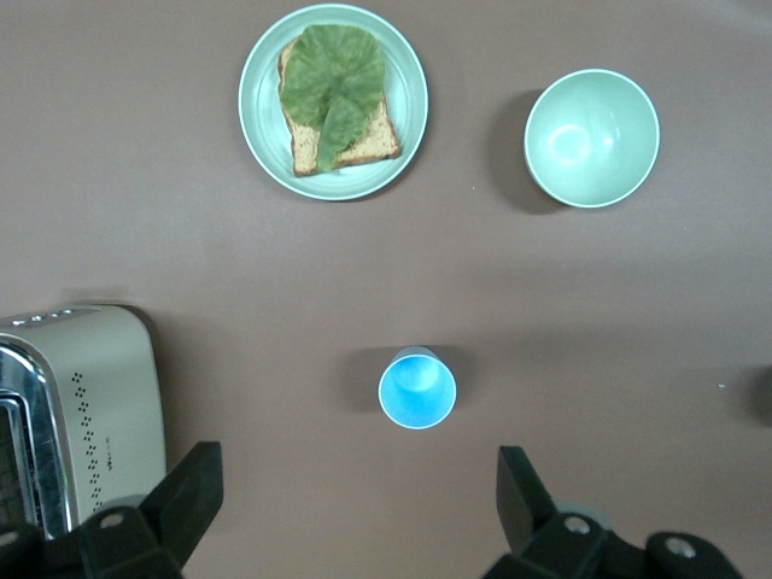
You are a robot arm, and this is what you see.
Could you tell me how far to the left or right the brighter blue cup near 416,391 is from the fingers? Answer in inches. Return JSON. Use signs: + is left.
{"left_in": -1.6}
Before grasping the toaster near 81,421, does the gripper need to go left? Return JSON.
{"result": true}
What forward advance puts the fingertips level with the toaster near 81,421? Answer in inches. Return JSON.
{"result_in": 9.1}
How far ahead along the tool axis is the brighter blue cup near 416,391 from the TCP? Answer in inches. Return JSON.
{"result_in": 14.6}
